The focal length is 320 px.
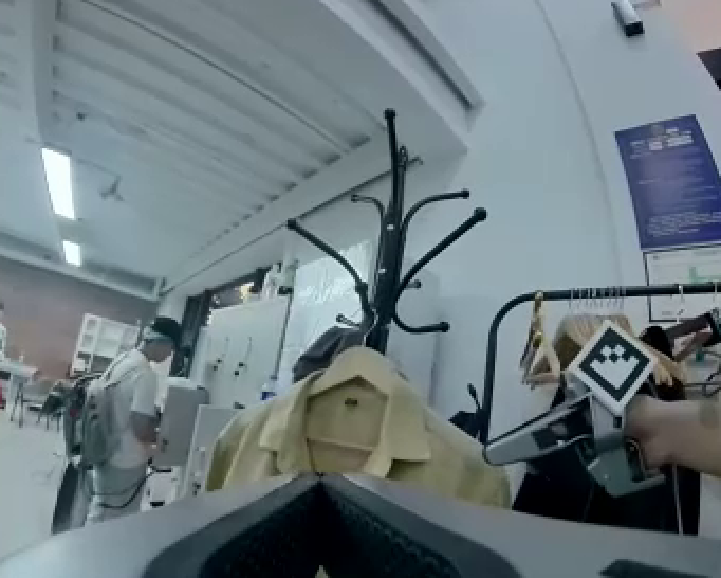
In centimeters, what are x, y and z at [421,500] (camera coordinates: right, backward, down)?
(2.0, -8.2, 6.1)

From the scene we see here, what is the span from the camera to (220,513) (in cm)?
6.7

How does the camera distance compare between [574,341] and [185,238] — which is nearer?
[574,341]

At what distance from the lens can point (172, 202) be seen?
105.49 inches

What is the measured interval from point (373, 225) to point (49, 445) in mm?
4244

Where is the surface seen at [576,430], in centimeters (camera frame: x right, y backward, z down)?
(21.9, -27.7, 13.5)

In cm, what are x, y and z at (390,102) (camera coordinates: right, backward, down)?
(13.8, -125.5, -77.4)

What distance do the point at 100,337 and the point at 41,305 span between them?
40.90 inches

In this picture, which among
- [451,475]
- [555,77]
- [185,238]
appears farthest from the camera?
[185,238]

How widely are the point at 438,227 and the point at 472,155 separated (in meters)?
0.379

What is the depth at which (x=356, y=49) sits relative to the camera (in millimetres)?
1035

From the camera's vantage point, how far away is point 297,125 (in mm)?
1775

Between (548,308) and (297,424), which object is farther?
(548,308)

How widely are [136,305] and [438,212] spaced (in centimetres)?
435.5

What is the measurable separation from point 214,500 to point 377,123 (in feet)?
6.448

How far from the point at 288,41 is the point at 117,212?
3055mm

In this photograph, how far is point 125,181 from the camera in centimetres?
234.0

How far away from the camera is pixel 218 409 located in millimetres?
988

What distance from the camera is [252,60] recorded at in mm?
1365

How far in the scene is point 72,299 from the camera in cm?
347.8

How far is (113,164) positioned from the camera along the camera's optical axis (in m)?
2.105

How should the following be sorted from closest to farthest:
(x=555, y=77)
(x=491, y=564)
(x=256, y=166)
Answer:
(x=491, y=564), (x=555, y=77), (x=256, y=166)

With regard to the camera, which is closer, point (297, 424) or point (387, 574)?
point (387, 574)
